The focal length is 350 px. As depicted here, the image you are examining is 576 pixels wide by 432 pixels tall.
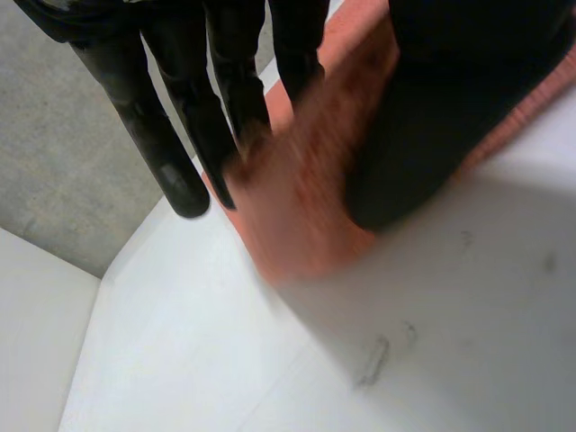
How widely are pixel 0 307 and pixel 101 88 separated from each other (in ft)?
1.115

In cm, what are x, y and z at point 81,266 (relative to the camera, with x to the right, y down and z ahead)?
(-35.9, 8.3, 60.7)

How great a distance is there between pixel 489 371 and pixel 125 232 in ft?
2.063

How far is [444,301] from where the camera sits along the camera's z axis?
108 mm

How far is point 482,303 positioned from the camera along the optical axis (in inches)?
3.92

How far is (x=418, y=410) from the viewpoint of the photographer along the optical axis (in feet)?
0.309

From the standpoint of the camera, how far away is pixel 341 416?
4.31 inches

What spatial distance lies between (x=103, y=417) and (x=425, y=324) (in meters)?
0.252

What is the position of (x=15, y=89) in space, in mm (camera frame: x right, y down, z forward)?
(-398, -189, 510)

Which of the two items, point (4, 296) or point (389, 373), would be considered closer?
point (389, 373)

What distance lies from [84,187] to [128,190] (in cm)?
6.7

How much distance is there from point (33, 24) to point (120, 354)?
49.1cm

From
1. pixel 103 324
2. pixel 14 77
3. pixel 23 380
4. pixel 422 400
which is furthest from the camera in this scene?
pixel 14 77

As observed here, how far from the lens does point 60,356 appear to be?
399 millimetres

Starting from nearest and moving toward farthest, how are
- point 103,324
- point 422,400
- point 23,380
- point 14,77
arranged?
point 422,400 → point 23,380 → point 103,324 → point 14,77

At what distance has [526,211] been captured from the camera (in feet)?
0.348

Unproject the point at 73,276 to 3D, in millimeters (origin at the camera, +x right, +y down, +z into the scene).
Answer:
(-344, 92, 559)

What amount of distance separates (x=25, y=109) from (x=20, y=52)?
3.06 inches

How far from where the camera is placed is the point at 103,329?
0.395m

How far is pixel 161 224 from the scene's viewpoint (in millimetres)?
496

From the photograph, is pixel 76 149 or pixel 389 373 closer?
pixel 389 373

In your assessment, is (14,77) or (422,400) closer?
(422,400)

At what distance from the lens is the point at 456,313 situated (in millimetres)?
103
